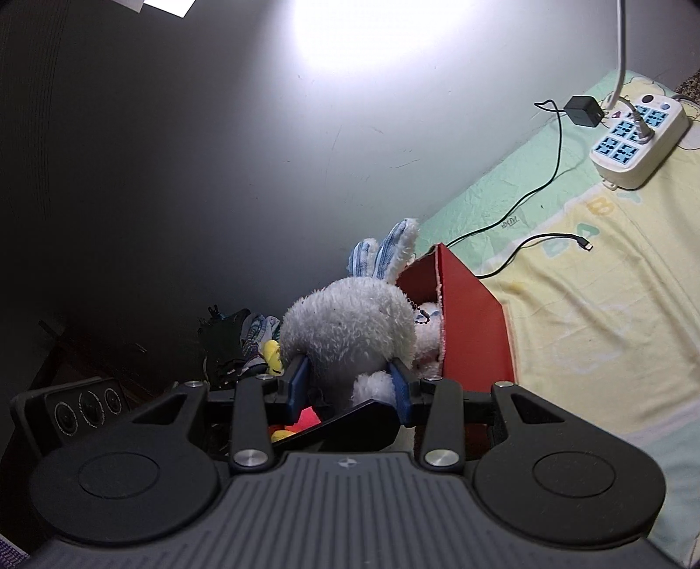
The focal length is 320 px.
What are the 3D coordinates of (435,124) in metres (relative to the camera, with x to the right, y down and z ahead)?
(0.170, -0.311, 0.573)

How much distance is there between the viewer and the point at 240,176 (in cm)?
74.2

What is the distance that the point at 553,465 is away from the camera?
4.7 cm

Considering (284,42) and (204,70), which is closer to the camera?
(284,42)

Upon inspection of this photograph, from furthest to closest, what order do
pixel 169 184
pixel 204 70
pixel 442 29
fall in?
pixel 169 184 > pixel 204 70 > pixel 442 29

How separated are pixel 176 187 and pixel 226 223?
0.19m

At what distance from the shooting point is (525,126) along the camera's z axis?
0.52 m

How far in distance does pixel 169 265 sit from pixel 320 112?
77.6 centimetres

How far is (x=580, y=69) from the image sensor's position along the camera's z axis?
402mm

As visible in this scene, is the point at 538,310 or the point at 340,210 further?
the point at 340,210

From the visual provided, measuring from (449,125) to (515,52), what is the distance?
0.684ft

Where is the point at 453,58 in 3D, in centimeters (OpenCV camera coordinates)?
(19.2, -41.1, 47.3)

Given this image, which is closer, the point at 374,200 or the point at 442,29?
the point at 442,29

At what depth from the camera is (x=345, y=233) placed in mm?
803

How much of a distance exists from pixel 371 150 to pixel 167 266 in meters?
0.83

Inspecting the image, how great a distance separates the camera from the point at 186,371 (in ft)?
5.30

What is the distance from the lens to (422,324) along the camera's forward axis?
30.6cm

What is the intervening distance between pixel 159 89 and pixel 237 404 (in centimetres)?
84.3

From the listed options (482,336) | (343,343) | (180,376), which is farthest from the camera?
(180,376)

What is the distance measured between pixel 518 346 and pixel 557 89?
0.51 meters

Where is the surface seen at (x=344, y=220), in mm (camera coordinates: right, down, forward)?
(-10, -151, 776)

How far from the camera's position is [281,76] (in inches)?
21.96

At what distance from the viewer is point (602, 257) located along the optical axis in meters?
0.28
